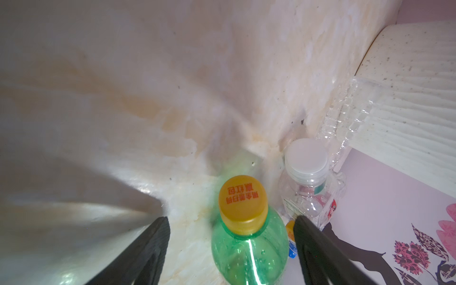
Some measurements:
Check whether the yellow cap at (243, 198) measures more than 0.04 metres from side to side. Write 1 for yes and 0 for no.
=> 0
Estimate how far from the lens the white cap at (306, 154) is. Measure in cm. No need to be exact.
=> 15 centimetres.
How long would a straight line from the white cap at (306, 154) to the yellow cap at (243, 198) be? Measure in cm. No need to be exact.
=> 9 centimetres.
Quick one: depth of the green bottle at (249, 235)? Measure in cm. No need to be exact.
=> 10 centimetres.
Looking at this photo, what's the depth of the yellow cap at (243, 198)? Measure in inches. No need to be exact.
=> 4 inches.
